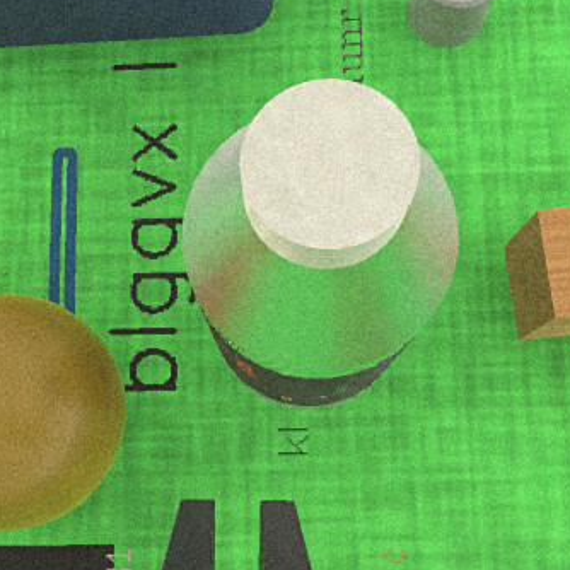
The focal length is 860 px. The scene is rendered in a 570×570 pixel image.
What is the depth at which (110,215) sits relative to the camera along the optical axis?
0.942ft

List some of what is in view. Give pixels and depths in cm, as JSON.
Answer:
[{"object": "bottle", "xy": [319, 239], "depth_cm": 14.4}, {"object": "ball", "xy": [4, 412], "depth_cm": 20.7}]

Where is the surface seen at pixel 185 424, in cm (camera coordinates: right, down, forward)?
(-3.2, 4.4, 27.1)

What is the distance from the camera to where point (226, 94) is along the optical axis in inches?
11.69

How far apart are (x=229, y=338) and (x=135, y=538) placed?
0.359 ft

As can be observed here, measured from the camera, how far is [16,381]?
21.0cm

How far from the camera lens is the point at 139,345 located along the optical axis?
27.7 cm

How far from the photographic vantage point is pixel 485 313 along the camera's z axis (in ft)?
0.918

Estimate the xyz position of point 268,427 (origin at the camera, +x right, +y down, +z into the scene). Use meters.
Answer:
(-0.005, 0.045, 0.271)

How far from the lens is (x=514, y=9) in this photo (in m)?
0.304

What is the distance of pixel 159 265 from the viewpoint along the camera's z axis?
0.929 feet

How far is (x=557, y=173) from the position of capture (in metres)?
0.291
